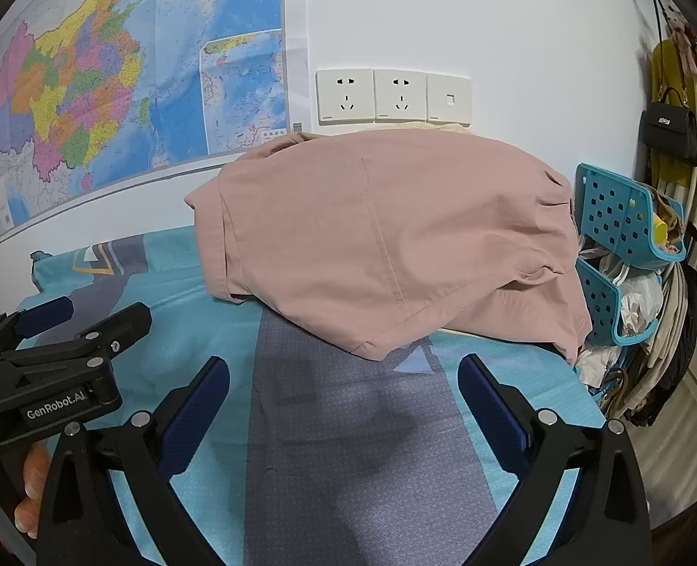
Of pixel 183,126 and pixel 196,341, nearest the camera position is pixel 196,341.
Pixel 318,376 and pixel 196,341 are 14.3 cm apart.
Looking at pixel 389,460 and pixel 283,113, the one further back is pixel 283,113.
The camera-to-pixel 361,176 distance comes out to 28.1 cm.
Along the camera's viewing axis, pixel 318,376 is 23.8 cm out.
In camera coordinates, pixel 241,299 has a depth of 32.0 cm.
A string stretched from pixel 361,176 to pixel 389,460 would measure 26.0 cm.
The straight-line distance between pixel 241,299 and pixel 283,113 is 28.1 cm.
